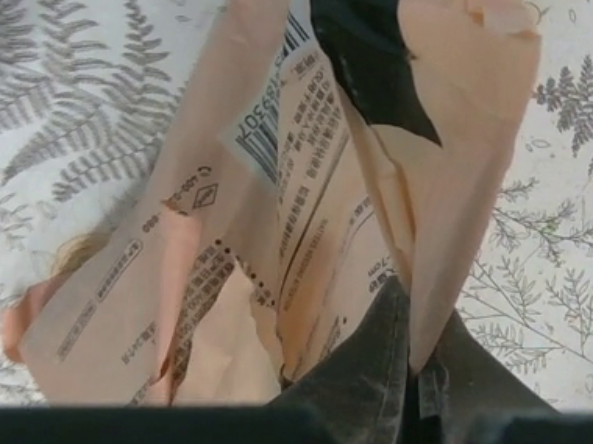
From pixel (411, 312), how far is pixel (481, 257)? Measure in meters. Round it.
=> 0.22
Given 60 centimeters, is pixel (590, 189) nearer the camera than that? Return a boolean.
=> True
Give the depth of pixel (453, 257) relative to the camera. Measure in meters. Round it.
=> 0.11
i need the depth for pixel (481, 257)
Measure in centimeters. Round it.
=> 33
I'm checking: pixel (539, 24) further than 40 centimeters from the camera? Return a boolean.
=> False
